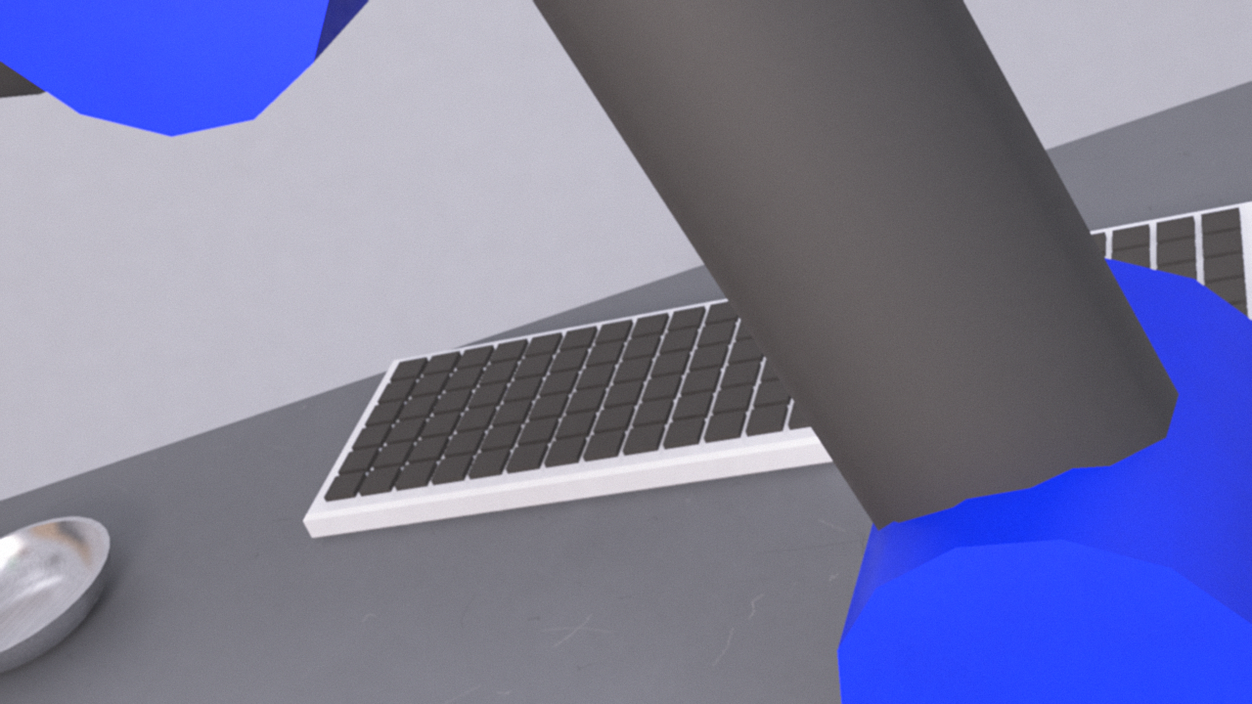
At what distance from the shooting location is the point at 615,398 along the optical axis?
851 millimetres

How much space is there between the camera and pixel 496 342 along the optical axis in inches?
37.14

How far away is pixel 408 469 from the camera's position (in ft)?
2.829

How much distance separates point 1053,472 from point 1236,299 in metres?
0.439

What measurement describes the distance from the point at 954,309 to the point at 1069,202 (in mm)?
35

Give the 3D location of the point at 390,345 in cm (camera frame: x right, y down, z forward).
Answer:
(-34.9, -0.9, 276.7)

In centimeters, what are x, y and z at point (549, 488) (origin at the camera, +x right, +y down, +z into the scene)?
(-3.4, 6.0, 82.1)

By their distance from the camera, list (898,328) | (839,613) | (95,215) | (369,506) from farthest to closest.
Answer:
1. (95,215)
2. (369,506)
3. (839,613)
4. (898,328)

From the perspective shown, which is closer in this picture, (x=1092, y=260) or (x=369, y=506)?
(x=1092, y=260)

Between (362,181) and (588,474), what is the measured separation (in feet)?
8.564

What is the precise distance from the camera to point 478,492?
2.732ft

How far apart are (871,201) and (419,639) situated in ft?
1.636

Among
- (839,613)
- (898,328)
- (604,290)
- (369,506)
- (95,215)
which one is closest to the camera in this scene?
(898,328)

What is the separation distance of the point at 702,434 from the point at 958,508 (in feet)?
1.515

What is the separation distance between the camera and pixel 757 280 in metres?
0.334

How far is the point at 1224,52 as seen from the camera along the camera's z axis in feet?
8.610

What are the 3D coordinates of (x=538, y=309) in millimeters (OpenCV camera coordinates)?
(-126, -61, 2699)

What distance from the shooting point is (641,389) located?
85.3 centimetres

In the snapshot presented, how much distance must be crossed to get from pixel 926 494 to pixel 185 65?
158 millimetres

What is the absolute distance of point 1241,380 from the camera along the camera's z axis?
1.240 feet

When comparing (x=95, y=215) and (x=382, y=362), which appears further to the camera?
(x=95, y=215)

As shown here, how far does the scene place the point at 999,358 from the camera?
332mm
